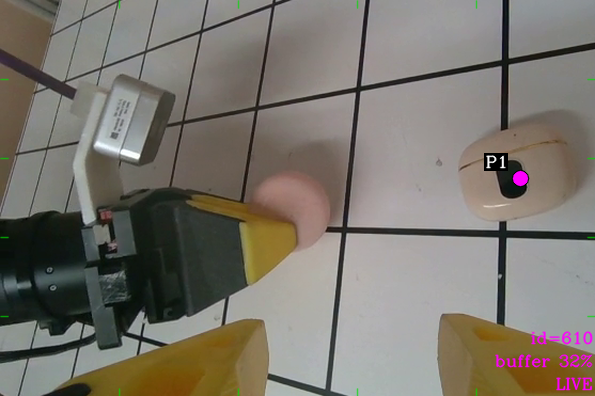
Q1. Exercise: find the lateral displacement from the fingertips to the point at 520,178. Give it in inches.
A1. 3.3 in right

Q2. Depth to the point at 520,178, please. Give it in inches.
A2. 7.9 in

